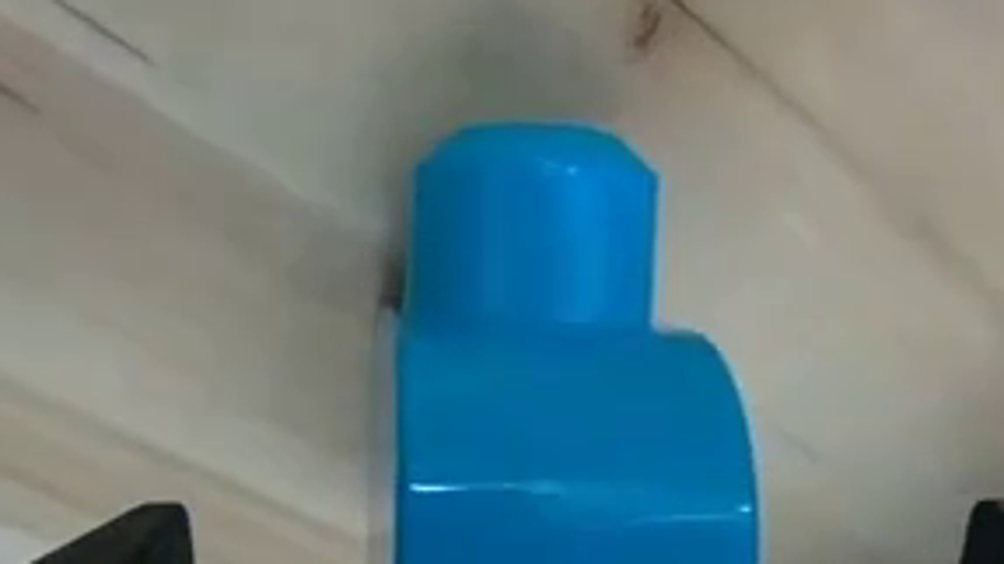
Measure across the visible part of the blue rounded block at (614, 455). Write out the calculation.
Real size: about 3.2 cm
Edge pixels: (396, 452), (749, 457)
Apparent size = sqrt((749 - 396)^2 + (457 - 452)^2) = 353 px
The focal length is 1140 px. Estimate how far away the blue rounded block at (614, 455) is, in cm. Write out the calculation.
Distance from the camera = focal length * real size / apparent size = 1140 * 3.2 / 353 = 10.3 cm
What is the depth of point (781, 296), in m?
0.152
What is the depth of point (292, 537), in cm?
17.3
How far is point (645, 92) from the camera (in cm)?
13.2
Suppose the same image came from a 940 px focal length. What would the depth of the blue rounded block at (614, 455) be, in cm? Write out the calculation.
Distance from the camera = focal length * real size / apparent size = 940 * 3.2 / 353 = 8.5 cm
